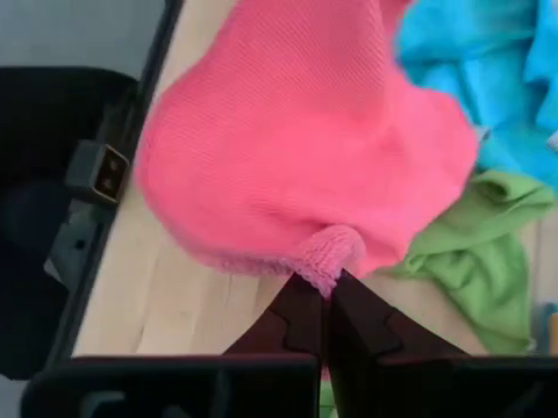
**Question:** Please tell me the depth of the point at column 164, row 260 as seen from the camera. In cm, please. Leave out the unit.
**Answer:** 35.2

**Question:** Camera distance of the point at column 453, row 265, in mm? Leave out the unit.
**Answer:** 315

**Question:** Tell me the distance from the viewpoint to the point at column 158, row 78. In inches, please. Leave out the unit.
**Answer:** 15.8

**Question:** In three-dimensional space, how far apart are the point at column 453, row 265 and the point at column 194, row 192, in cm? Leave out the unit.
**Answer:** 25.7

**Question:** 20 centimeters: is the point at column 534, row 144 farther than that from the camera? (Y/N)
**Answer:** Y

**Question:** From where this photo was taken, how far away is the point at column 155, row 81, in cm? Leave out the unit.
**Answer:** 40.0

